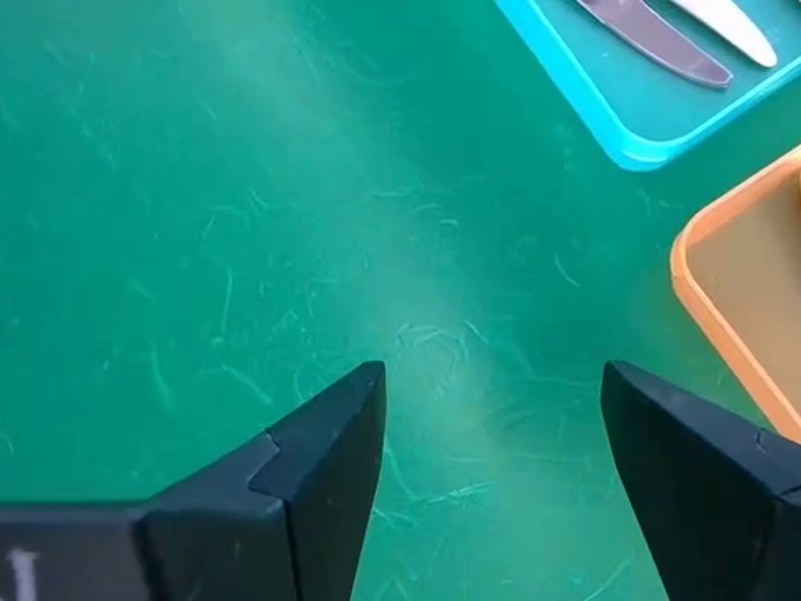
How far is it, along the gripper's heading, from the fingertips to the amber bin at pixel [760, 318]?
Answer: about 13.9 cm
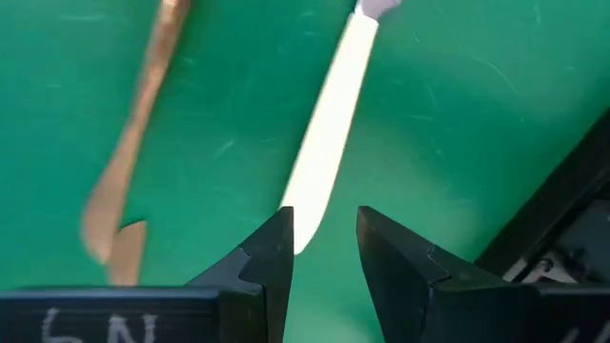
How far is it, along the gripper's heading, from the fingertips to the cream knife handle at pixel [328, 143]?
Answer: about 3.2 cm
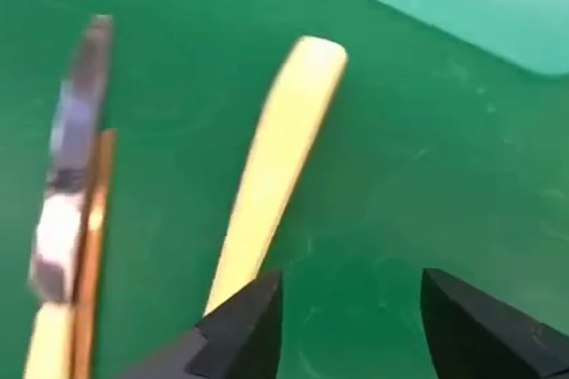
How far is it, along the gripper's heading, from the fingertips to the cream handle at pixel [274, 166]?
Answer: about 4.9 cm
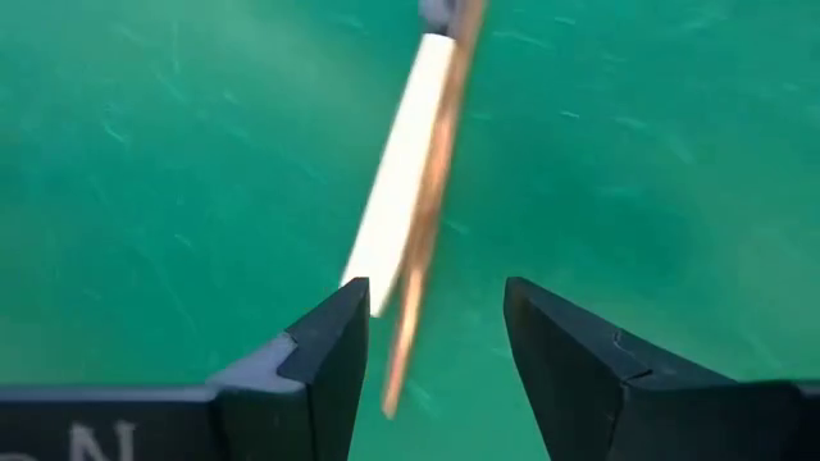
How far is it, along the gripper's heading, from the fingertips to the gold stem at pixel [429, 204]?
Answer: about 6.6 cm
